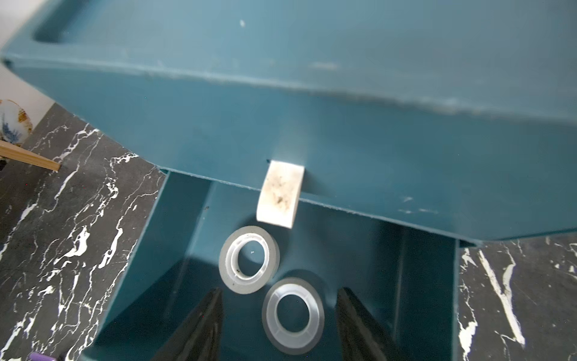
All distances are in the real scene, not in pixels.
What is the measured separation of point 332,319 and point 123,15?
0.651ft

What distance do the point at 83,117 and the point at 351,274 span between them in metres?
0.19

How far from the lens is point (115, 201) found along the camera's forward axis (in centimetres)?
30.7

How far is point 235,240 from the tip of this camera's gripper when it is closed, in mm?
80

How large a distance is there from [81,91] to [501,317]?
0.35 meters

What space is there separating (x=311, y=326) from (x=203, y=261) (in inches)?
4.09

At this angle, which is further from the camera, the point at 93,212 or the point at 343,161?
the point at 93,212

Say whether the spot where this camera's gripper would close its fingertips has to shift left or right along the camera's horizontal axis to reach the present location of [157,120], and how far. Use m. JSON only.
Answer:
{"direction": "left", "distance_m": 0.045}

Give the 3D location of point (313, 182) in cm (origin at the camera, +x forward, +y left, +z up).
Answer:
(8.5, -1.4, 0.0)

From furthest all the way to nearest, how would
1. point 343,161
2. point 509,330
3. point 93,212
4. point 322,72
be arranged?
point 93,212
point 509,330
point 343,161
point 322,72

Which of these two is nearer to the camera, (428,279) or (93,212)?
(428,279)

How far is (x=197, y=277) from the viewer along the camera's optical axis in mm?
178

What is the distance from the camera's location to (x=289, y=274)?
0.17 m

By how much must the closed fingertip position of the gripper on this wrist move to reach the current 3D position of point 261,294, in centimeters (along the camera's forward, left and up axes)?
(7.4, 1.7, -3.6)

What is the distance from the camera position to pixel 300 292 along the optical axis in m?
0.16

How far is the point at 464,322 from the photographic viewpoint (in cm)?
20.4

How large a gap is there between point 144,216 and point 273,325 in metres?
0.24

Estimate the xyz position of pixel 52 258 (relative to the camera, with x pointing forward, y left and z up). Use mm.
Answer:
(288, 327, -100)

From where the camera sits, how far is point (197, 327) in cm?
6.8

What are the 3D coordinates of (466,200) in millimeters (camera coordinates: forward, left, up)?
(64, -60, -5)

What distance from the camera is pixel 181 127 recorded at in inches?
2.87

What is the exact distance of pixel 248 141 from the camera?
7.0cm

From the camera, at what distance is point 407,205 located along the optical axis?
78 millimetres

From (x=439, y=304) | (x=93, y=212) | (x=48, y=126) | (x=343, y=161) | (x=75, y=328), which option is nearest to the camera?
(x=343, y=161)

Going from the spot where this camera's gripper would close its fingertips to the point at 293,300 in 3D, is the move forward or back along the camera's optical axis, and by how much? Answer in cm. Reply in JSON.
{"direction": "forward", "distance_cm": 6.9}

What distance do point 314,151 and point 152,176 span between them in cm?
32.6

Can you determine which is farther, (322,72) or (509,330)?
(509,330)
